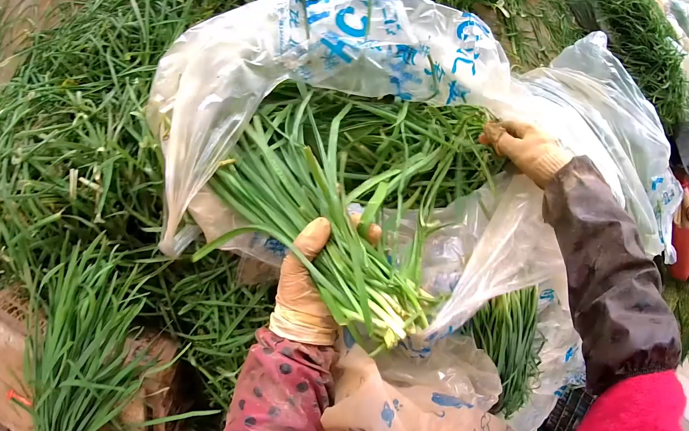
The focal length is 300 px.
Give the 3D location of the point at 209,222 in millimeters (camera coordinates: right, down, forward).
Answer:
(-149, 6, 311)

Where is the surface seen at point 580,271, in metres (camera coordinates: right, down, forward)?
(0.245, 0.050, 0.239)

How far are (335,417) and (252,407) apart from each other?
0.080m

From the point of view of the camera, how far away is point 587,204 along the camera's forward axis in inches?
9.37

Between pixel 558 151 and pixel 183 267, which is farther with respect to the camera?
pixel 183 267

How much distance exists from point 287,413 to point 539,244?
0.364 m

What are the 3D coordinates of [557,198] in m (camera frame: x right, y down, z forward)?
(0.232, -0.025, 0.271)

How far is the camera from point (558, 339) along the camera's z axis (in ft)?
1.715

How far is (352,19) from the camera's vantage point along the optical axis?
33.6 cm

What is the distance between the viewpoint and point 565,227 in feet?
0.853

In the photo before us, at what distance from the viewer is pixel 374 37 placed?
0.350m

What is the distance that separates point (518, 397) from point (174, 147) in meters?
0.746

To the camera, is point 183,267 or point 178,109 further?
point 183,267

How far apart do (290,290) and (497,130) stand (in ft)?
1.018

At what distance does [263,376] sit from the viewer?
9.88 inches

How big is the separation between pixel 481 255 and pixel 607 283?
151 mm

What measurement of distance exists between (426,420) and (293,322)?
0.495 feet

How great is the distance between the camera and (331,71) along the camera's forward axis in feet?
1.214

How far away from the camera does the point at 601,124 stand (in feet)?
1.268

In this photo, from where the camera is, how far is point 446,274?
35.2cm
